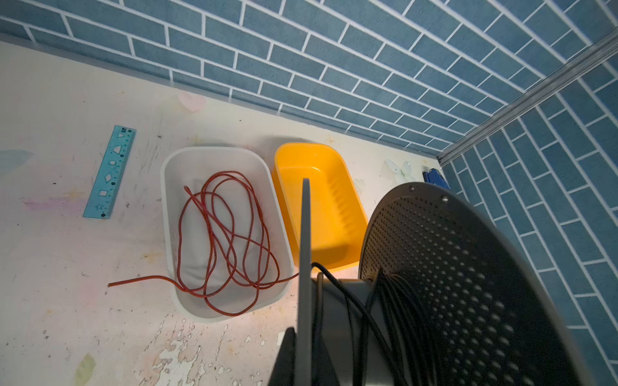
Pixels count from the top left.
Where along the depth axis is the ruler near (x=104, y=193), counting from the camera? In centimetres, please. It's 32.7 centimeters away.
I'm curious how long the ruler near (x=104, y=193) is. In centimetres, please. Roughly 15.6 centimeters at its longest.
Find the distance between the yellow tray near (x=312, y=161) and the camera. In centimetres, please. I'd estimate 49.2 centimeters.
